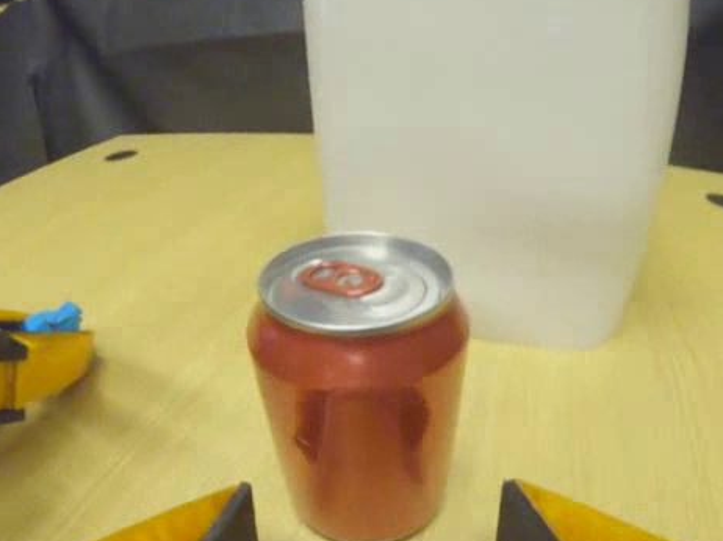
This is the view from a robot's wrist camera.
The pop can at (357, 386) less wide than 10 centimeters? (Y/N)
Y
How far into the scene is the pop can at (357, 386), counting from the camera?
Approximately 12.2 centimeters
